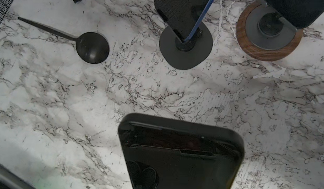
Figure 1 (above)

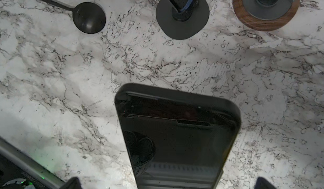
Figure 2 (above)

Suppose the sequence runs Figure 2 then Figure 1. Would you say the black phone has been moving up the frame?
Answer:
no
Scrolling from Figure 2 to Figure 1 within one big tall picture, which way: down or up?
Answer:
up
